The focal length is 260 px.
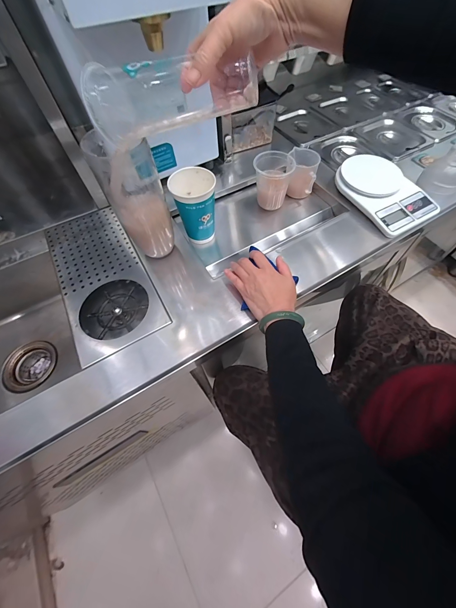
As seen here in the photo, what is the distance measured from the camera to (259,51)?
248 millimetres

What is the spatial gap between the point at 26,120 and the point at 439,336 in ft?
3.129

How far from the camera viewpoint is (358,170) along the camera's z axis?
54.7 cm

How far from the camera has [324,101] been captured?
745mm

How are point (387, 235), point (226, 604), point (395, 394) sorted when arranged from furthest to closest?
point (226, 604), point (387, 235), point (395, 394)

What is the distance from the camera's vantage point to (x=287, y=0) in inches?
7.94

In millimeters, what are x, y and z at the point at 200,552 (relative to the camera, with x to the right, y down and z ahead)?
(-75, 745, 888)

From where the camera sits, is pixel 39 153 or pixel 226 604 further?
pixel 226 604

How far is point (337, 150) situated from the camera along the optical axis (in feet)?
2.149

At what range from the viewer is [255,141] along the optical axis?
0.661m

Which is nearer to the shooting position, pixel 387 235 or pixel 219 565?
pixel 387 235

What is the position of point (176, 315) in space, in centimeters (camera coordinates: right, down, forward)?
(-12.2, 2.1, 66.4)

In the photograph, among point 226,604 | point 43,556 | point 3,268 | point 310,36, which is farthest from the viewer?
point 43,556

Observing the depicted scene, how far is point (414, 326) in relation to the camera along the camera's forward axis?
0.526 m

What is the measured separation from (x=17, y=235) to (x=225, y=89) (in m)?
0.513

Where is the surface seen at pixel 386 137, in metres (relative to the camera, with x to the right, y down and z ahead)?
(0.450, -0.473, 0.667)

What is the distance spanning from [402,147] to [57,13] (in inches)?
30.55

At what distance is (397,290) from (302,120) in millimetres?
957

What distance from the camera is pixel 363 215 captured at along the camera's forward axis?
0.533m

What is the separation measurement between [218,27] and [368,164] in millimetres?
484

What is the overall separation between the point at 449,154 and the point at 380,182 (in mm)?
164

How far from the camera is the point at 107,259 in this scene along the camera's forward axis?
52.3 centimetres

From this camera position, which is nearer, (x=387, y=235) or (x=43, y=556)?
(x=387, y=235)
